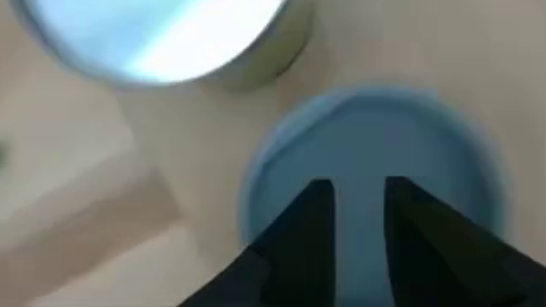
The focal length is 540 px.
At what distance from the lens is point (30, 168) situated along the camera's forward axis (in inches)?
10.61

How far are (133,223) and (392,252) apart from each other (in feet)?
0.631

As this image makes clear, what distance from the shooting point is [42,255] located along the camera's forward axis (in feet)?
0.896

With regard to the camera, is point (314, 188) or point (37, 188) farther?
point (37, 188)

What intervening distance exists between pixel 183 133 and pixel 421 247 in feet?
0.488

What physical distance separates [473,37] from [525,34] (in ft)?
0.066

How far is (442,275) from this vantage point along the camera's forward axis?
0.072m

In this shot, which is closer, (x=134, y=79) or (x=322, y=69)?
(x=134, y=79)

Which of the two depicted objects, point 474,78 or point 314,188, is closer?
point 314,188

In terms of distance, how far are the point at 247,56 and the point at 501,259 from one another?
0.222 ft

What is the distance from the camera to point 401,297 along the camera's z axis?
94mm

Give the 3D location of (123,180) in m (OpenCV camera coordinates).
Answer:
(-0.071, 0.012, 0.266)

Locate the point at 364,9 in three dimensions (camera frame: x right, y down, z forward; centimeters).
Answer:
(3.6, -5.6, 20.5)

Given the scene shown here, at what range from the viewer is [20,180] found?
27.1 centimetres

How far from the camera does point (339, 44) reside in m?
0.207

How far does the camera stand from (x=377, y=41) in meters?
0.206

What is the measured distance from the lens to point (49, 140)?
0.878 ft
